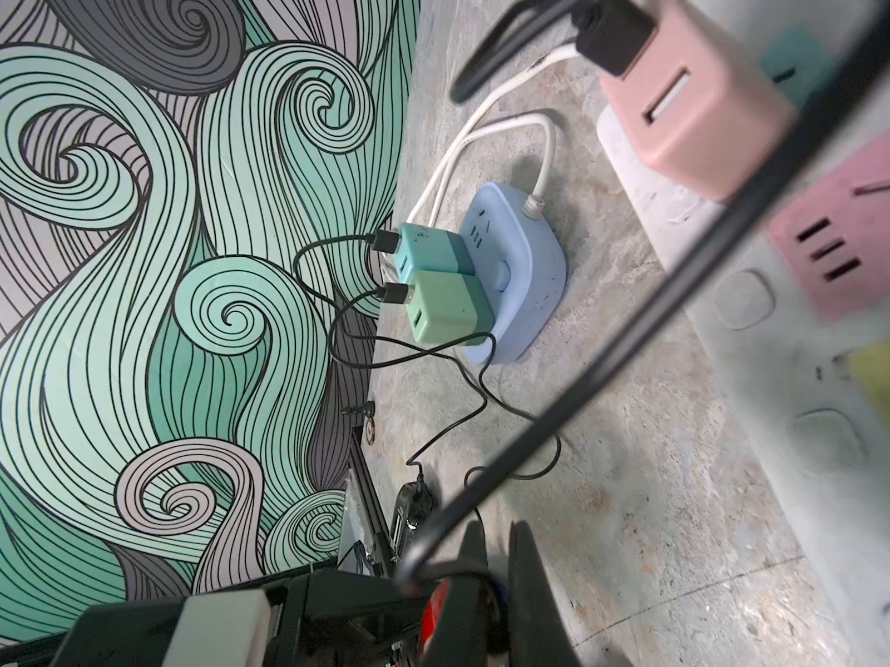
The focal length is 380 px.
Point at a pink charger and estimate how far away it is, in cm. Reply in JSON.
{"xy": [703, 112], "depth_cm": 8.3}
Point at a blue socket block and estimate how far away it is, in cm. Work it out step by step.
Position in the image: (433, 248)
Edges: (394, 255), (464, 245)
Span in pixels = sqrt((464 - 394)^2 + (255 - 245)^2) = 71 px
True span: about 4.9 cm
Depth = focal length * true span / span in pixels = 380 * 4.9 / 71 = 26.2 cm
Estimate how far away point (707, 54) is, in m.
0.083
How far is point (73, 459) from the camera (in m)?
0.490
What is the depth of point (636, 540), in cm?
17.1
